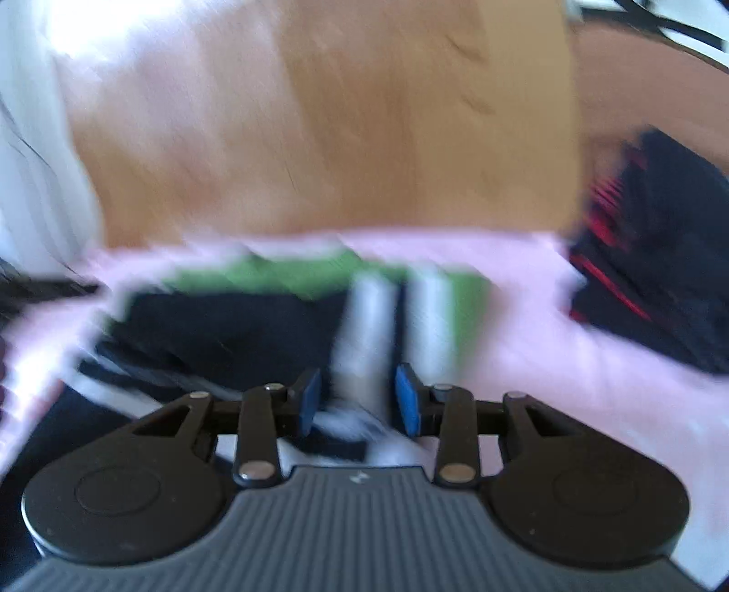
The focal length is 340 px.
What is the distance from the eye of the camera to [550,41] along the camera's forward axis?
21.5 centimetres

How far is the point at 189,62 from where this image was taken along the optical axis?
1.043 ft

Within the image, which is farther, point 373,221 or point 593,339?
point 373,221

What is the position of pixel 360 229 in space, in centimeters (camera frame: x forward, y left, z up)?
(42.0, -0.4, 7.8)

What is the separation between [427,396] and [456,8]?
0.34 metres

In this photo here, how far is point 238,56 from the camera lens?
31.3 centimetres

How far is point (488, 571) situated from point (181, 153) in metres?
0.52

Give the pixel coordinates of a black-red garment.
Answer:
(647,255)

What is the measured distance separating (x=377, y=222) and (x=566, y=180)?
0.23 m

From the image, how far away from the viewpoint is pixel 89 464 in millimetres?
45

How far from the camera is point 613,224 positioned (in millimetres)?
200

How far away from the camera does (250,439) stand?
6.6 centimetres

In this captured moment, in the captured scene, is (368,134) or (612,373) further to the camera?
(368,134)

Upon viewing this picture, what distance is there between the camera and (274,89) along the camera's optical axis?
34.0 centimetres

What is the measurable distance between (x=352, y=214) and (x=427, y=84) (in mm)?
183

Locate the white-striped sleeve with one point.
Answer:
[369, 319]

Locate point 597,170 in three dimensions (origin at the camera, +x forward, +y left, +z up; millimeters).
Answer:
(267, -244, 124)

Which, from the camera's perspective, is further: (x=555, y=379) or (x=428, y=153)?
(x=428, y=153)

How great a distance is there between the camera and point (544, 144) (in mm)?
279
